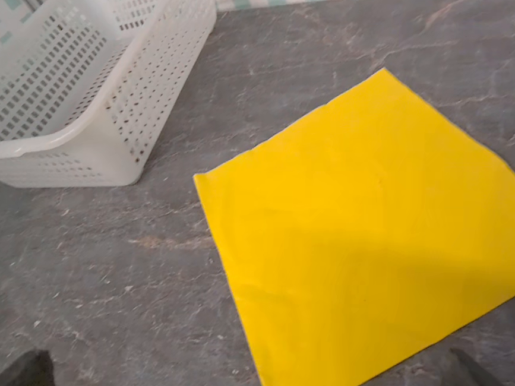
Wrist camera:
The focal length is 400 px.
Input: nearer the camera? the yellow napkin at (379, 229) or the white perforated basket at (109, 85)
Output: the yellow napkin
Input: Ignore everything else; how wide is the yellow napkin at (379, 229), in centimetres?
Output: around 20.1 centimetres
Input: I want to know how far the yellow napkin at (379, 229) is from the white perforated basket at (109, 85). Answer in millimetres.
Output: around 238 millimetres
